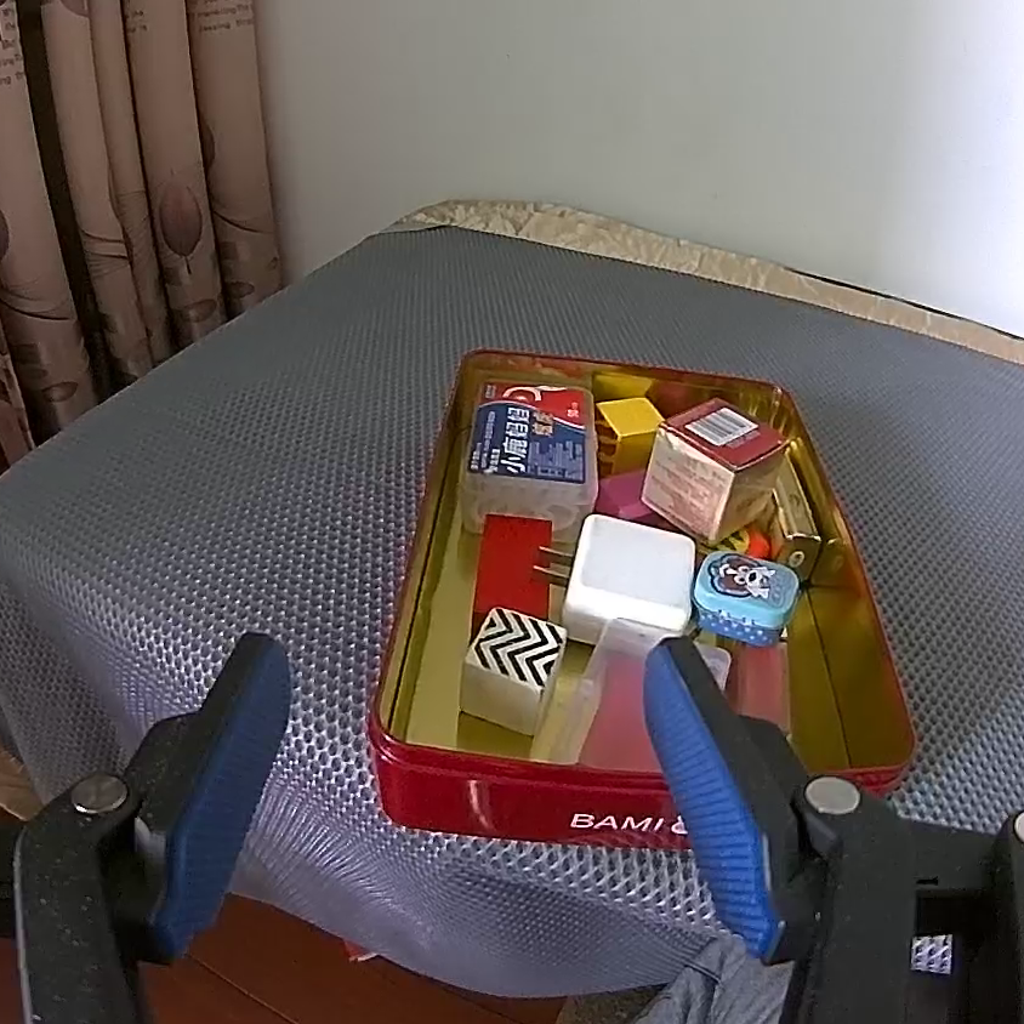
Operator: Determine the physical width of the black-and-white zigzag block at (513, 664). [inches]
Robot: around 1.2 inches
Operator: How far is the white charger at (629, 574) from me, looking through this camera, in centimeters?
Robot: around 28.7 centimeters
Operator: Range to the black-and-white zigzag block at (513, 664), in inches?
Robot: around 9.9 inches
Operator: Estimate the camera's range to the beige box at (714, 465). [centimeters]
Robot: around 30.2 centimeters
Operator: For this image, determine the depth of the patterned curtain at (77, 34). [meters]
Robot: around 0.584 meters
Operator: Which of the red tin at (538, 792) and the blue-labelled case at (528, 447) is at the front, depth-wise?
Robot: the red tin
